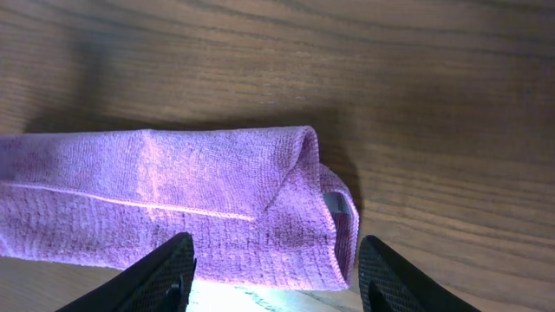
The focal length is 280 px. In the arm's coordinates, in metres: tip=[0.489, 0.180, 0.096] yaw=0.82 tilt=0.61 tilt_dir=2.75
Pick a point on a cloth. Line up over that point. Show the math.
Cloth: pixel (105, 191)
Going straight down, the gripper lands at: (306, 229)
Error right in the picture ~ -0.151 m
Error up in the picture ~ 0.022 m
Picture right, in the arm's axes = (cos(yaw), sin(yaw)) = (cos(0.82), sin(0.82)) = (0.682, 0.731)
Picture up, in the arm's axes = (-sin(yaw), cos(yaw)) = (-0.731, 0.682)
Move = error right * picture right + error up * picture up = -0.151 * (0.682, 0.731) + 0.022 * (-0.731, 0.682) = (-0.119, -0.095) m
Target = tip + move = (0.489, 0.180) + (-0.119, -0.095) = (0.370, 0.085) m
Length of the move = sqrt((-0.119)**2 + (-0.095)**2) = 0.152 m
Lined up before moving (within 0.02 m)? 0.152 >= 0.02, so no
